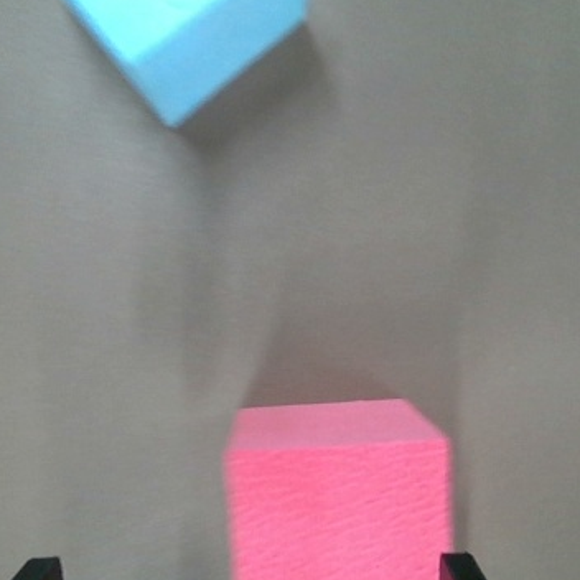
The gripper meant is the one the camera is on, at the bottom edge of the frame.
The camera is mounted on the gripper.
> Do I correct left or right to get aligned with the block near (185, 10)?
Left
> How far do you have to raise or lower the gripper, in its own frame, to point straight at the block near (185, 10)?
14.2 cm up
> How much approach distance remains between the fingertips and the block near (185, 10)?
1.7 cm
